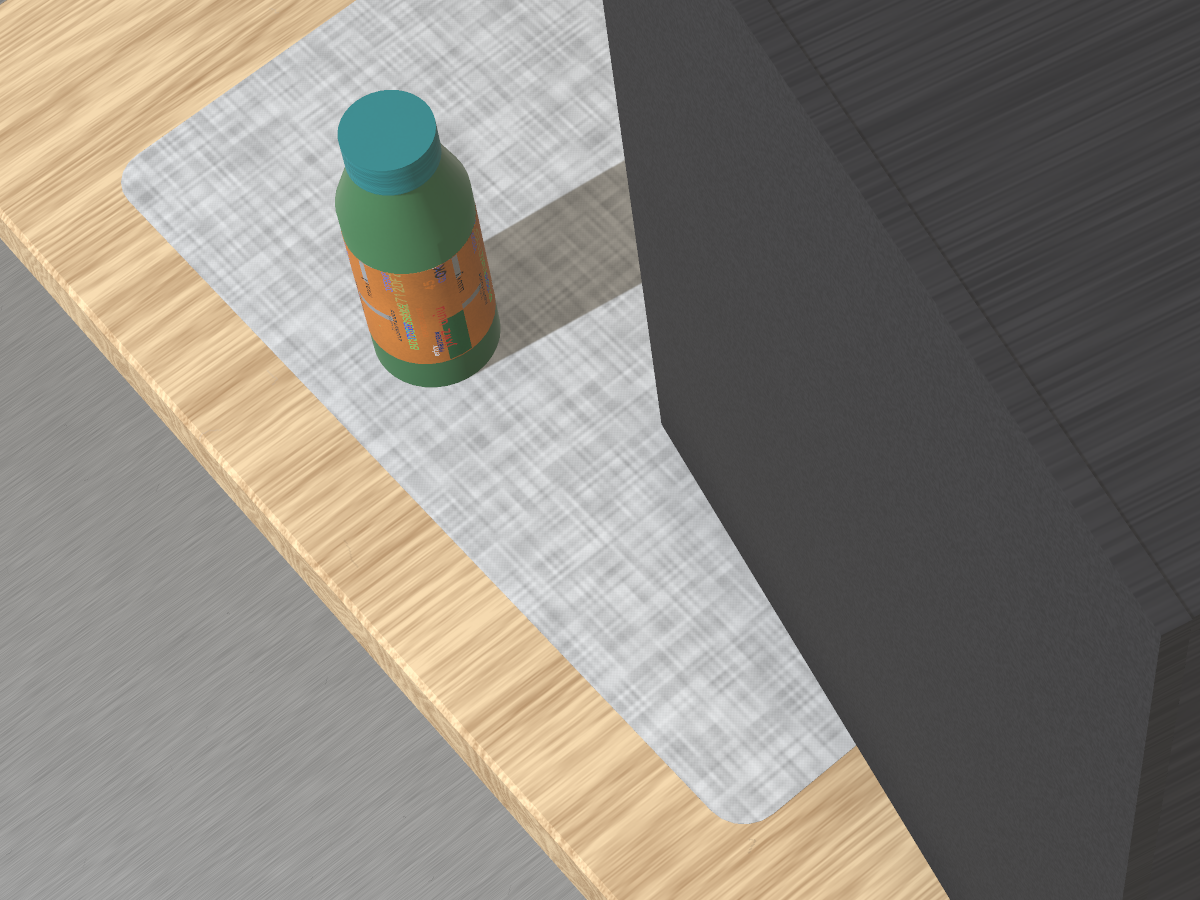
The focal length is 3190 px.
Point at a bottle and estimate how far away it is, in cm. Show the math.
Location: (414, 242)
Edges: (348, 254), (478, 222)
Apparent size = sqrt((478 - 348)**2 + (254 - 222)**2) = 134 px
True size ~ 4.2 cm
Distance from the camera = focal length * true size / apparent size = 3190 * 4.2 / 134 = 100.0 cm
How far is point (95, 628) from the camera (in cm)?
205.9
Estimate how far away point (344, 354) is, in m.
1.06
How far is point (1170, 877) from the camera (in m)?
0.94
